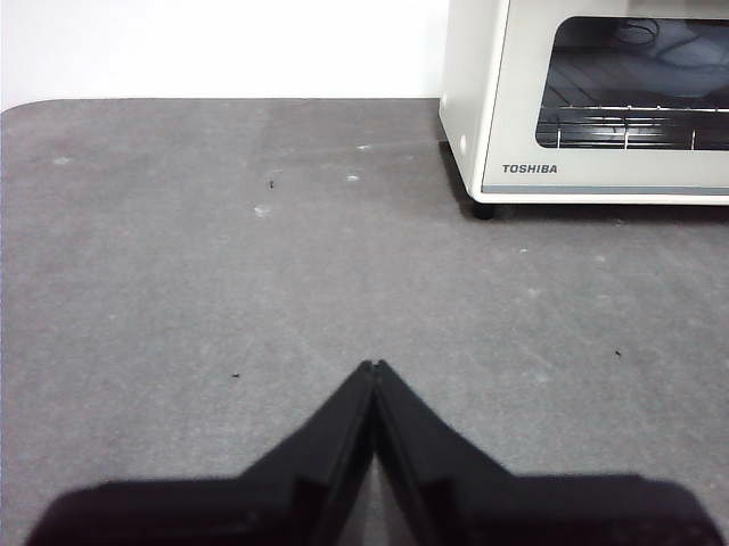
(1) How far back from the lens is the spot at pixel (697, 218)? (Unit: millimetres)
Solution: around 435 mm
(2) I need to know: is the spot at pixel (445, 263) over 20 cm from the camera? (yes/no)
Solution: yes
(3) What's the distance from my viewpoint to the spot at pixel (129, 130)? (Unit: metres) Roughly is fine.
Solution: around 0.58 m
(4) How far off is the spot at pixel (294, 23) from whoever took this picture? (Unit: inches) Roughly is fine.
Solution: around 25 in
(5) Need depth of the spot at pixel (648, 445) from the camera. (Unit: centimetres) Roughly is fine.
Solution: around 25 cm
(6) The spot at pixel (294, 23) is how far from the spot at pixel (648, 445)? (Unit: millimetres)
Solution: around 595 mm
